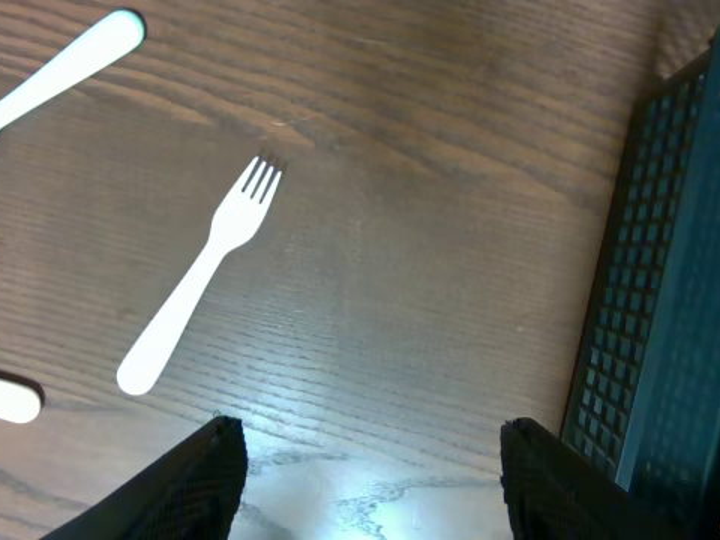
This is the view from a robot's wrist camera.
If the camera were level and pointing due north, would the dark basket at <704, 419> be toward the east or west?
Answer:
east
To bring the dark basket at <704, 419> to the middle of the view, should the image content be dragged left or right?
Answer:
left
